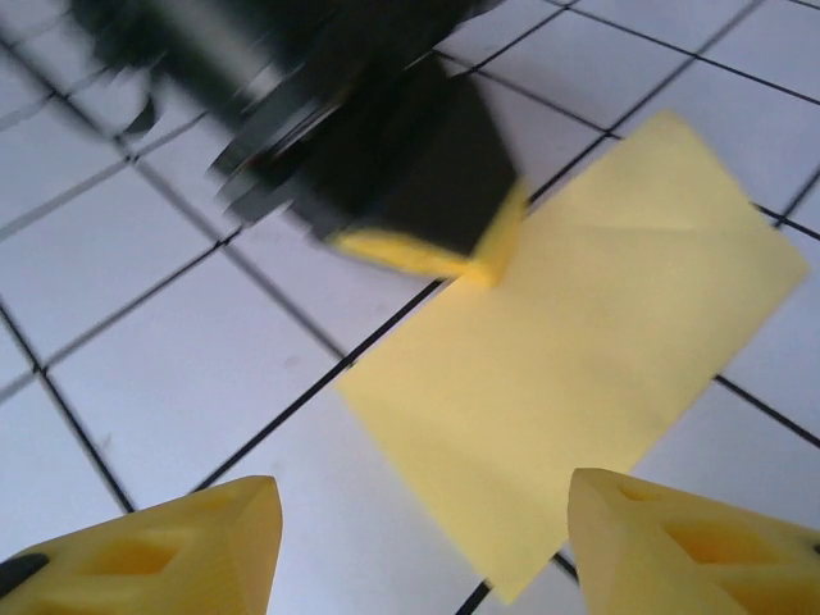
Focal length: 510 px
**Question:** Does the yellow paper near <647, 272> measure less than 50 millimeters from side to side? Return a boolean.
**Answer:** False

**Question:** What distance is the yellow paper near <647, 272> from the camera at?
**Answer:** That's 9.3 inches.

